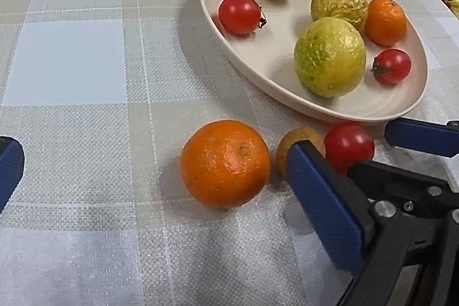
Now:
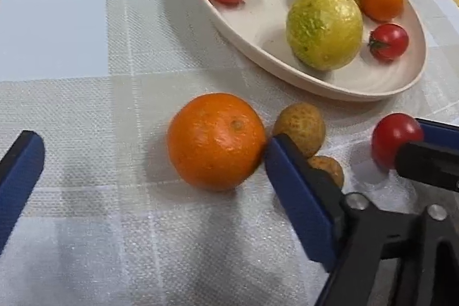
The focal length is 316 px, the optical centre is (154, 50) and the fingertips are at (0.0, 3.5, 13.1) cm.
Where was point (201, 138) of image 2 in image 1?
[210, 163]
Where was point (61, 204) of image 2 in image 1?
[82, 219]
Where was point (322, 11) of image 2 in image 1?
[327, 43]
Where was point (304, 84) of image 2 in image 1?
[309, 111]
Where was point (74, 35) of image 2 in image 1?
[94, 63]
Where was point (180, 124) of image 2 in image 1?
[192, 149]
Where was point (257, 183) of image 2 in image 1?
[262, 202]
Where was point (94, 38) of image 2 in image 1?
[112, 66]
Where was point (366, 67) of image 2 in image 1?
[370, 92]
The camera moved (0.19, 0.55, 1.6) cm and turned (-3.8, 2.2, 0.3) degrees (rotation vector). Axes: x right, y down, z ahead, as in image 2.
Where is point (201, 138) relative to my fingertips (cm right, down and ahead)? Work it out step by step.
Match in image 1: (210, 163)
Lens distortion: small
With the camera's turn undone = (210, 163) rotated by (3.8, -2.2, -0.3) degrees = (197, 139)
Disparity in x = 197 - 201 = -4 px, too small to triangulate
Estimated depth ~ 13.1 cm
Right of the camera ~ 2.0 cm
Down from the camera ~ 3.8 cm
From the fingertips = (right, down, depth) - fingertips = (2.0, 3.8, 13.1) - (0.0, 3.5, 13.1) = (2.0, 0.3, 0.0) cm
Would closing now pinch that exact spot? maybe
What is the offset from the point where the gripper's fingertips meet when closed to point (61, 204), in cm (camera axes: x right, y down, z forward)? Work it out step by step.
Match in image 1: (82, 219)
Lens distortion: too large to triangulate
Estimated depth ~ 13.9 cm
Right of the camera ~ -4.6 cm
Down from the camera ~ 7.7 cm
From the fingertips = (right, down, depth) - fingertips = (-4.6, 7.7, 13.9) - (0.0, 3.5, 13.1) = (-4.6, 4.2, 0.8) cm
Would closing now pinch that exact spot? no
